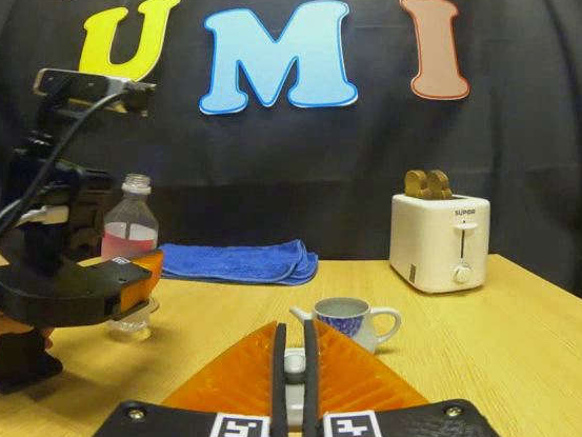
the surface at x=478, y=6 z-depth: 24.0in
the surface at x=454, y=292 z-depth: 19.3in
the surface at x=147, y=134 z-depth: 28.1in
